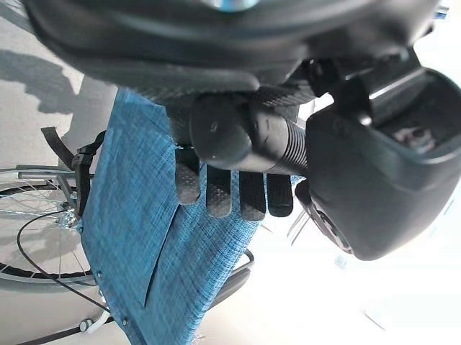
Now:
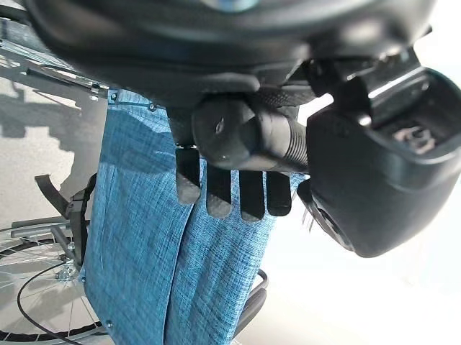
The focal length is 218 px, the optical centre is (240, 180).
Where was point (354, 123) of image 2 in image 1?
on the gripper
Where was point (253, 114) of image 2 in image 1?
moved
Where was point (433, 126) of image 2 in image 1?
on the gripper
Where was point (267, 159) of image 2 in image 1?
on the gripper
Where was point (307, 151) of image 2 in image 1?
on the gripper
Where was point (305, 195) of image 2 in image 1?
on the gripper
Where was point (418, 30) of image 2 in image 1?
on the gripper
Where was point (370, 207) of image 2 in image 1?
on the gripper
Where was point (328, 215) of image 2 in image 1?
on the gripper
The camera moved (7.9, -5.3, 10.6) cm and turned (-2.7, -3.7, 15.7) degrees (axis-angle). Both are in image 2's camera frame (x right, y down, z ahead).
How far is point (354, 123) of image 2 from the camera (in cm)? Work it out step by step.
Same point in image 1: it moves with the camera, so can't triangulate
Estimated depth ≈ 5.3 cm
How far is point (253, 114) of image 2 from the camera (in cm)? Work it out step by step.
Same point in image 1: it moved, so can't triangulate
Estimated depth ≈ 7.8 cm
